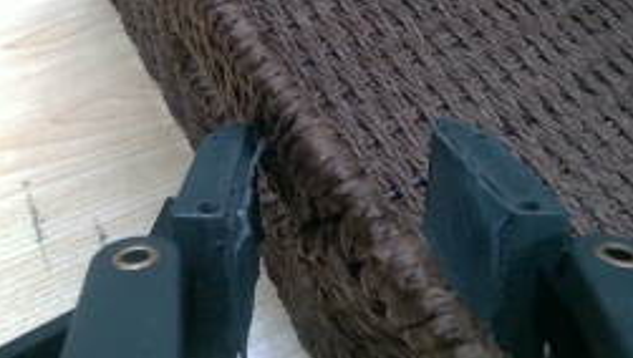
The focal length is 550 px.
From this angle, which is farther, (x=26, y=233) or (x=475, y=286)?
(x=26, y=233)

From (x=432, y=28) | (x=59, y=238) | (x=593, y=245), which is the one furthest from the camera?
(x=432, y=28)

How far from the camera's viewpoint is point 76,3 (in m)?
0.268

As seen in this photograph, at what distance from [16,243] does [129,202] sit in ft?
0.140

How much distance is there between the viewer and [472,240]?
85 mm

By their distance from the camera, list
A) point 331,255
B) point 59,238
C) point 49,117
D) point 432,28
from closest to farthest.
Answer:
point 331,255 → point 59,238 → point 49,117 → point 432,28

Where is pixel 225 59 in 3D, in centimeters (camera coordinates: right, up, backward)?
(-2.0, 2.6, -11.7)

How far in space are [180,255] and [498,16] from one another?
23.5 centimetres

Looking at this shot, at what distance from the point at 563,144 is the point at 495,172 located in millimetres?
158

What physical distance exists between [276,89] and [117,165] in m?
0.144

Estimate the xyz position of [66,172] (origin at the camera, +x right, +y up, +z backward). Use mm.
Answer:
(-101, 3, -215)

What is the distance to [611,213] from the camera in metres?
0.210

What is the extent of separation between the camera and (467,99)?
9.25 inches

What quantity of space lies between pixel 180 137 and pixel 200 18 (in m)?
0.107

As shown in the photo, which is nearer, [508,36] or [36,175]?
[36,175]

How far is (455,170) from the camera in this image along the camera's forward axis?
90 mm

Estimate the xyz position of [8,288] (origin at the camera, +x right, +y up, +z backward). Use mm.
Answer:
(-108, -38, -189)

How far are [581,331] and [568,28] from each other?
228 mm

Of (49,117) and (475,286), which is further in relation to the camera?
(49,117)

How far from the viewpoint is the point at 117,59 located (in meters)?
0.249

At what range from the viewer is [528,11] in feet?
0.870

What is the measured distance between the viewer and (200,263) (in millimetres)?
75

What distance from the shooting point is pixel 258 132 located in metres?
0.106
